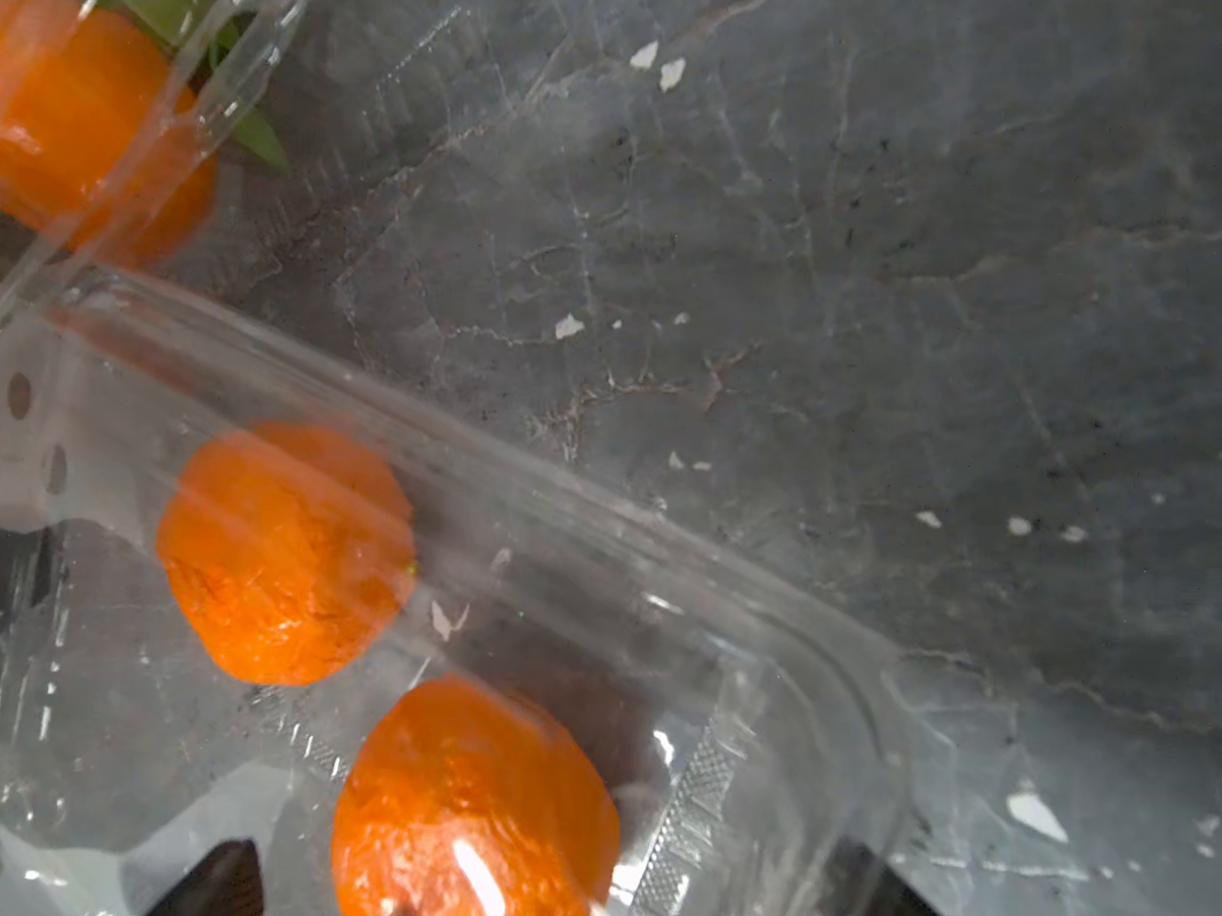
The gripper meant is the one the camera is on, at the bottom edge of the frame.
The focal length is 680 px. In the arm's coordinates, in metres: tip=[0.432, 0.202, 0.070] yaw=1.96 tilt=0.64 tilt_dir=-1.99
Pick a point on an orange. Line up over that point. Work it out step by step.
Orange: pixel (475, 837)
Spot straight below the gripper: (677, 739)
Gap right in the image ≈ -0.027 m
Gap up in the image ≈ -0.011 m
Image right, in the arm's axes = (cos(yaw), sin(yaw)) = (cos(1.96), sin(1.96)) = (-0.379, 0.925)
Image up, in the arm's axes = (-sin(yaw), cos(yaw)) = (-0.925, -0.379)
Move = gap right × image right + gap up × image up = -0.027 × (-0.379, 0.925) + (-0.011) × (-0.925, -0.379) = (0.020, -0.021) m
New position = tip + move = (0.432, 0.202) + (0.020, -0.021) = (0.452, 0.181) m
Length of the move = √(0.020² + (-0.021)²) = 0.029 m
Lined up already (within 0.02 m)? 0.029 ≥ 0.02, so no
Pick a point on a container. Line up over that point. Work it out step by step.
Container: pixel (719, 694)
Spot straight below the gripper: (677, 739)
Gap right in the image ≈ 0.009 m
Gap up in the image ≈ 0.011 m
Image right, in the arm's axes = (cos(yaw), sin(yaw)) = (cos(1.96), sin(1.96)) = (-0.379, 0.925)
Image up, in the arm's axes = (-sin(yaw), cos(yaw)) = (-0.925, -0.379)
Move = gap right × image right + gap up × image up = 0.009 × (-0.379, 0.925) + 0.011 × (-0.925, -0.379) = (-0.014, 0.004) m
New position = tip + move = (0.432, 0.202) + (-0.014, 0.004) = (0.418, 0.206) m
Length of the move = √((-0.014)² + 0.004²) = 0.015 m
Lined up already (within 0.02 m)? 0.015 < 0.02, so yes
